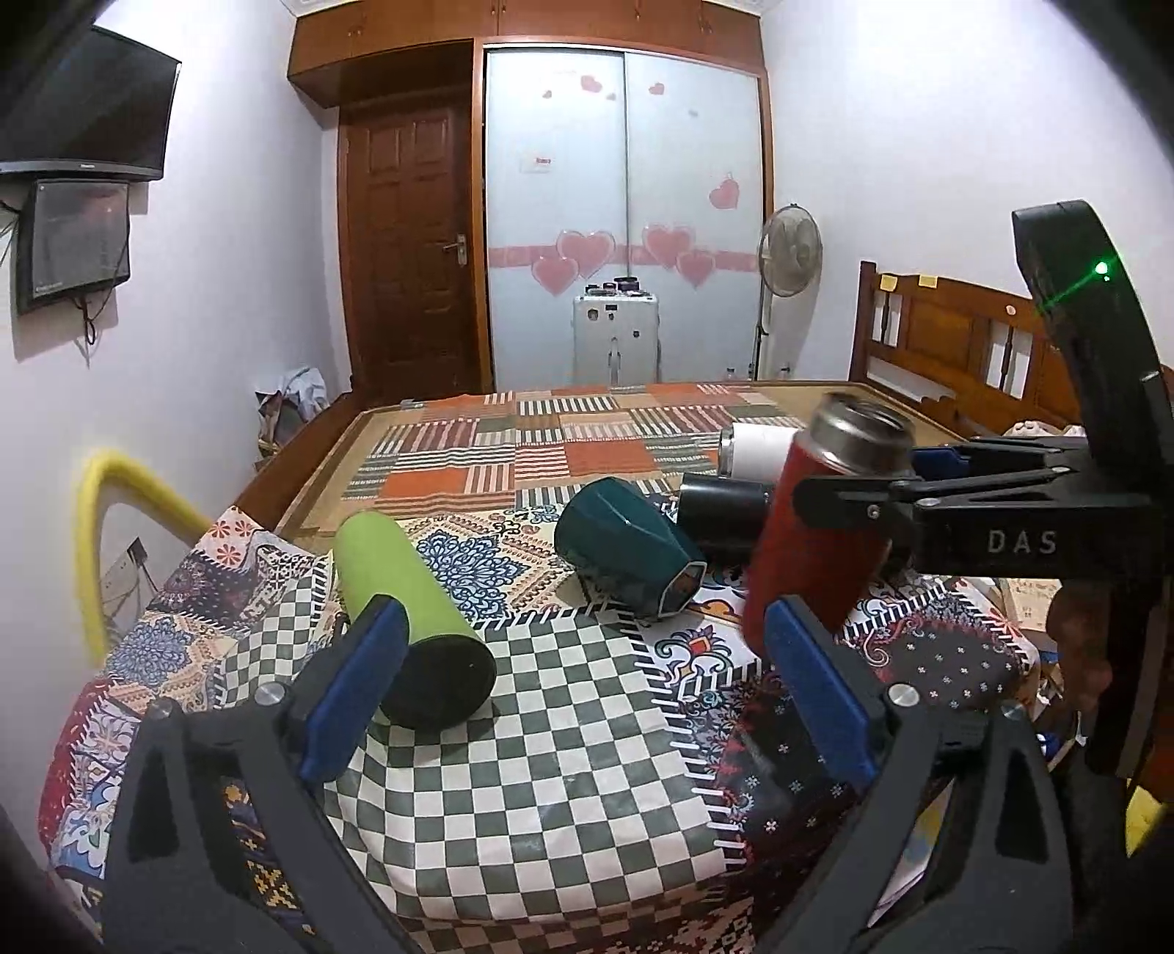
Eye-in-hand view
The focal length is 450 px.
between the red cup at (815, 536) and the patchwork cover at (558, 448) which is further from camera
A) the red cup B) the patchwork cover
B

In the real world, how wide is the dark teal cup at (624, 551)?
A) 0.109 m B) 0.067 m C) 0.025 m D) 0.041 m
B

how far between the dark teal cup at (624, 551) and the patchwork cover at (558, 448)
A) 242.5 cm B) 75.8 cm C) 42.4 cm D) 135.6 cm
B

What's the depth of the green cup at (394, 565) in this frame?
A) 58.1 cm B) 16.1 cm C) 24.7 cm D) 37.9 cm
C

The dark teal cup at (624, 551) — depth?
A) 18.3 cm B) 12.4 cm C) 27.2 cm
C

